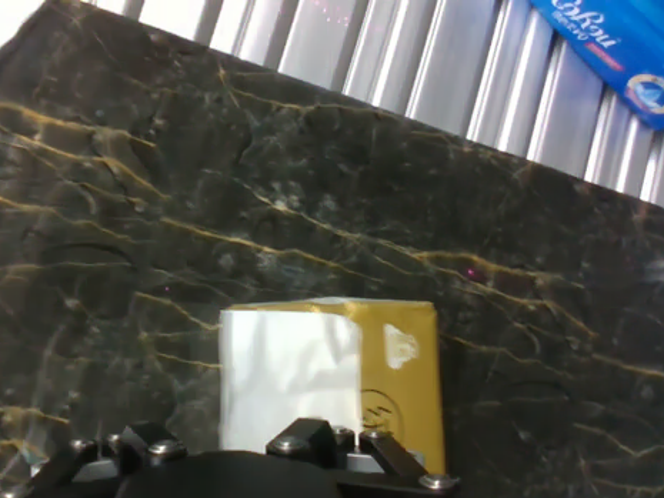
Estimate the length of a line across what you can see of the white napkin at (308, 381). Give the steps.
Actual span ≈ 6.0 cm
Edges: (222, 381), (359, 381)
Span in pixels = 359 - 222 = 137 px
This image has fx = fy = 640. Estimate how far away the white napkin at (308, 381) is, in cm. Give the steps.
Depth = focal length * actual span / span in pixels = 640 * 6.0 / 137 = 28.0 cm
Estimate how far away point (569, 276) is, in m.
0.371
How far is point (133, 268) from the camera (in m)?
0.328
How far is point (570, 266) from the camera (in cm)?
37.1
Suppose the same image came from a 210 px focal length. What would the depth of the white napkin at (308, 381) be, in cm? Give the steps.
Depth = focal length * actual span / span in pixels = 210 * 6.0 / 137 = 9.2 cm
